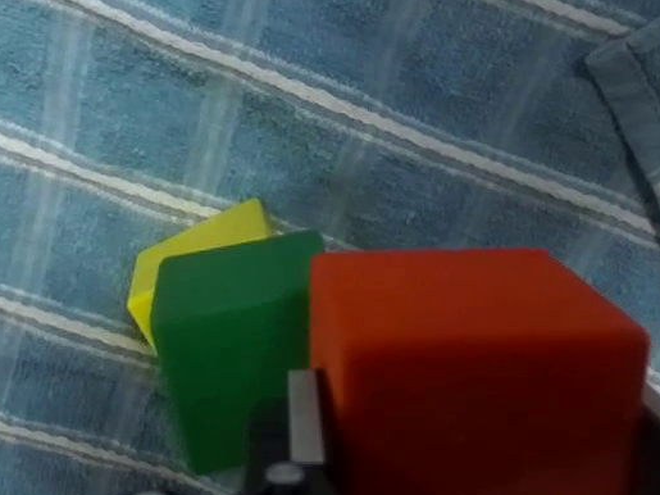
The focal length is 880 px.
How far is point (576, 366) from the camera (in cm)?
14.0
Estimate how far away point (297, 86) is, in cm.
28.8
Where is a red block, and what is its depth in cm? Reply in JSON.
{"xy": [482, 357], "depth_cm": 13.8}
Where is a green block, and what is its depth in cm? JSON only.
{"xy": [231, 293], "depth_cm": 23.1}
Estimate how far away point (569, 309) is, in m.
0.150
